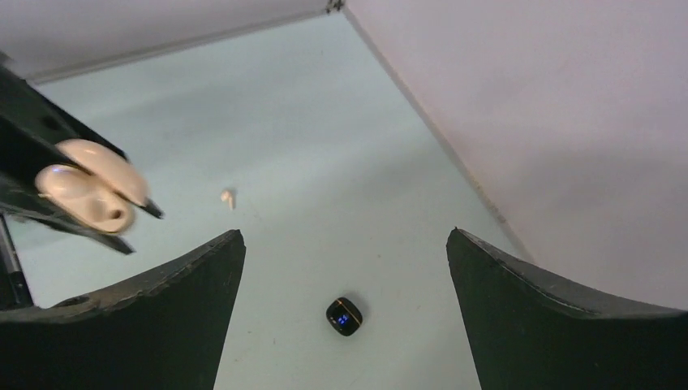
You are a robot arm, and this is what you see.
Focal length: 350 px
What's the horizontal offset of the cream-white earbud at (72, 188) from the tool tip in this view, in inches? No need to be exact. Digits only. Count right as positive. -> -6
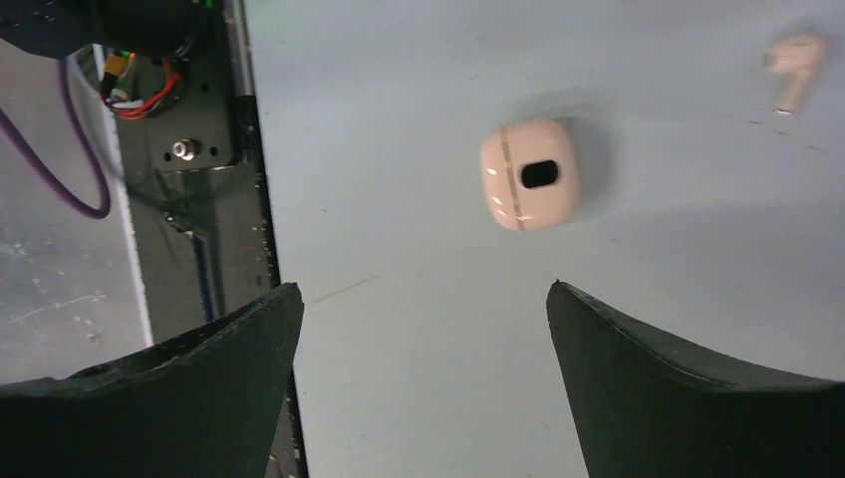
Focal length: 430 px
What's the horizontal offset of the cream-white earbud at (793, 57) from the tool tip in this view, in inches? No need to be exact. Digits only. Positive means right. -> +6
